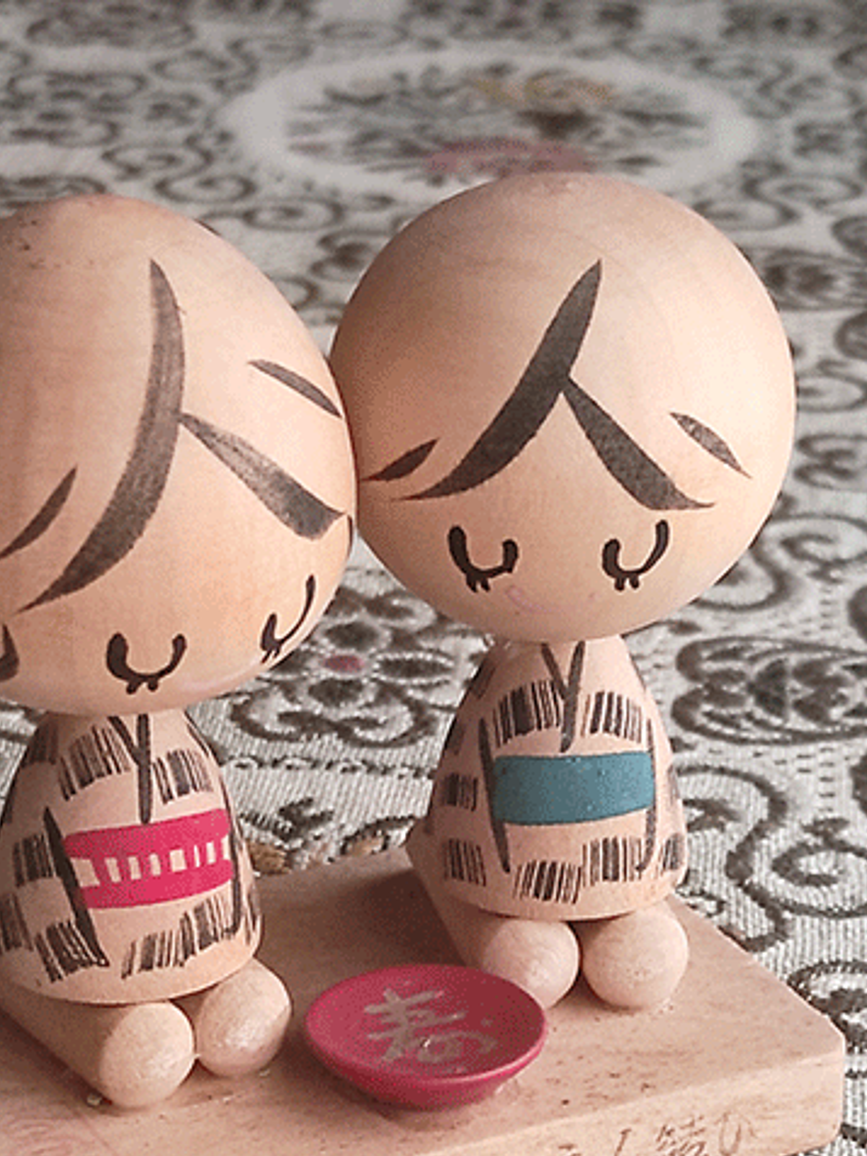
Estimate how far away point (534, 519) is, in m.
0.289
